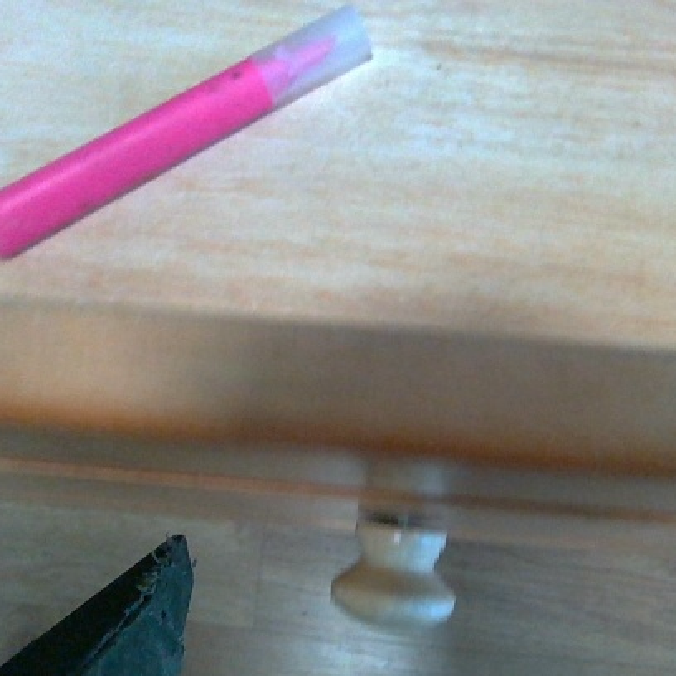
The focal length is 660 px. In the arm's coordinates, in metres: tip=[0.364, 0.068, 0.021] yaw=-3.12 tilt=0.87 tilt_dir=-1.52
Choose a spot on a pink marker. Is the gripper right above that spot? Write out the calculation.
Pink marker: at (158, 135)
Where the gripper would land: (443, 572)
Offset right in the picture ≈ -0.076 m
Offset up in the picture ≈ 0.117 m
Picture right, in the arm's axes = (cos(yaw), sin(yaw)) = (cos(-3.12), sin(-3.12)) = (-1.000, -0.022)
Picture up, in the arm's axes = (-sin(yaw), cos(yaw)) = (0.022, -1.000)
Move = offset right * picture right + offset up * picture up = -0.076 * (-1.000, -0.022) + 0.117 * (0.022, -1.000) = (0.079, -0.115) m
New position = tip + move = (0.364, 0.068) + (0.079, -0.115) = (0.443, -0.047) m
Length of the move = sqrt(0.079^2 + (-0.115)^2) = 0.140 m
Lined up (within 0.02 m)? 0.140 >= 0.02, so no
